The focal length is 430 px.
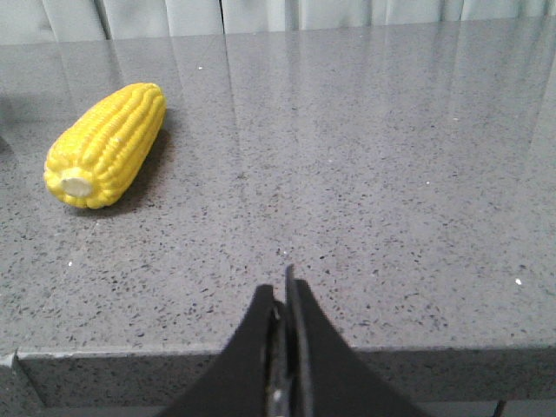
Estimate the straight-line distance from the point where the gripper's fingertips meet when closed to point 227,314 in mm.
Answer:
88

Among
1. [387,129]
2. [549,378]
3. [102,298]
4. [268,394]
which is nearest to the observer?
[268,394]

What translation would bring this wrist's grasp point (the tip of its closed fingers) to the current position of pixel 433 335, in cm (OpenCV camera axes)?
(6.4, 2.6, 6.6)

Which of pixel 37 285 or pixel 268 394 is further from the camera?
pixel 37 285

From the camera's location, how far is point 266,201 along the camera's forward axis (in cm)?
27.8

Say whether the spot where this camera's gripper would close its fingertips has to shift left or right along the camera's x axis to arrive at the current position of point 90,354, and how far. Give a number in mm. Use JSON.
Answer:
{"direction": "left", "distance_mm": 82}

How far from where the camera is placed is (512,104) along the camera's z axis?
0.40 m

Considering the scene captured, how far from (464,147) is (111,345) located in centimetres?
27.8

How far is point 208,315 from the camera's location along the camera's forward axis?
19.8 cm

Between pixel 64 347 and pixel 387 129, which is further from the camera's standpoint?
pixel 387 129

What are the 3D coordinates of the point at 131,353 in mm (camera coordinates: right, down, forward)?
(-61, 65, 182)

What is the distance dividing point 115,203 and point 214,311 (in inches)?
4.96

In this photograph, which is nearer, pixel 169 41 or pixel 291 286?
pixel 291 286

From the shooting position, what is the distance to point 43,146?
373mm

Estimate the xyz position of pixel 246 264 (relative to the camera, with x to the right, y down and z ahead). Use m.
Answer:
(-0.016, 0.035, 0.227)

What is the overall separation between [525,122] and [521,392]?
0.25m

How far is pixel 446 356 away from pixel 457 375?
0.043 ft

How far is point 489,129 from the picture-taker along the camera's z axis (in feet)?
1.16

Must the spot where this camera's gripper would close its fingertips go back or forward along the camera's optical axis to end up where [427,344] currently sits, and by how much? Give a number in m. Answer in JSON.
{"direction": "forward", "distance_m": 0.062}

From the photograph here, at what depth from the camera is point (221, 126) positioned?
389mm

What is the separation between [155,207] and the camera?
11.03 inches

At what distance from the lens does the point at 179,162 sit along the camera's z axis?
0.33 metres

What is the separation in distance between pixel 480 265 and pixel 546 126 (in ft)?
0.67

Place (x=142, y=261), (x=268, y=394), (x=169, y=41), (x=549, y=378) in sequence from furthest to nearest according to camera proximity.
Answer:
(x=169, y=41) → (x=142, y=261) → (x=549, y=378) → (x=268, y=394)

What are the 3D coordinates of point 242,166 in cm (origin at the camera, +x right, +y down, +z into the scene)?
(-2.5, -2.4, 32.1)

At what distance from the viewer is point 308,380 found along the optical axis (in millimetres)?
70

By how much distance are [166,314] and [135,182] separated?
13.6 cm
